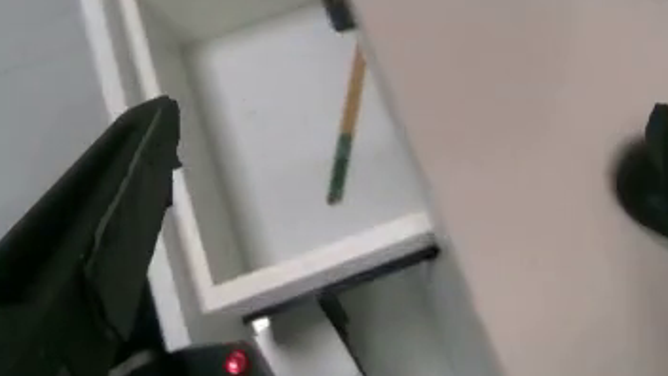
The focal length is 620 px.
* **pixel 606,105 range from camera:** 24.8 centimetres
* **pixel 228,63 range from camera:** 71.2 centimetres
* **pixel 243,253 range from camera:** 66.8 centimetres
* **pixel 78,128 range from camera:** 108.4 centimetres
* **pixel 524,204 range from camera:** 24.4 centimetres
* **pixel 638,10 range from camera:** 25.5 centimetres
